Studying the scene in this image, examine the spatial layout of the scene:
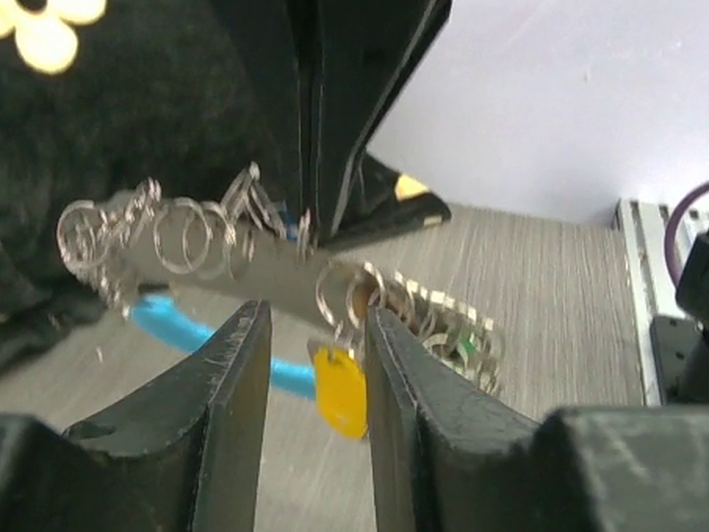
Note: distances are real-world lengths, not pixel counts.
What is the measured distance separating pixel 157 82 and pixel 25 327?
0.21 meters

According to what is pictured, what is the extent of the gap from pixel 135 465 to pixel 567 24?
663mm

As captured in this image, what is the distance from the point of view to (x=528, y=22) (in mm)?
619

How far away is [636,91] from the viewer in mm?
633

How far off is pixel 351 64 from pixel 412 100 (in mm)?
588

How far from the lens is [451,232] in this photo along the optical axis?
2.063 feet

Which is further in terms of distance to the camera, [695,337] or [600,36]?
[600,36]

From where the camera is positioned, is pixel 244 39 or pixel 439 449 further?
pixel 244 39

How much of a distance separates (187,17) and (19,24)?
0.415ft

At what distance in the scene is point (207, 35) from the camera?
0.48m

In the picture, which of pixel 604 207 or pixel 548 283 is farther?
pixel 604 207

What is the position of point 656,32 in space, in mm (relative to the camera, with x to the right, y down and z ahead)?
(293, -227, 598)

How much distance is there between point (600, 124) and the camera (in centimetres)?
66.0

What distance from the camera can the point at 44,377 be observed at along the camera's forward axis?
0.44 metres

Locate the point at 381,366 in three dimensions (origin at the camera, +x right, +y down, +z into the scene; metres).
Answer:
(0.005, 0.018, 0.108)

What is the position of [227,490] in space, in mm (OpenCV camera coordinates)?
(-18, 32, 87)

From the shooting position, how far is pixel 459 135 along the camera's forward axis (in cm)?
70.4

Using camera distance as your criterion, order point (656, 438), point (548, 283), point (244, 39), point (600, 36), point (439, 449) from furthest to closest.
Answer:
point (600, 36) → point (548, 283) → point (244, 39) → point (439, 449) → point (656, 438)

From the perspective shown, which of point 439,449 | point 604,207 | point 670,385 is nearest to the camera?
point 439,449

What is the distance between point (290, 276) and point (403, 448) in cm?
11.8

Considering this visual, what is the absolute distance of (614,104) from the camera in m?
0.65

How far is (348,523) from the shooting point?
1.188 feet

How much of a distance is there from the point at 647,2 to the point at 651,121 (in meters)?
0.12
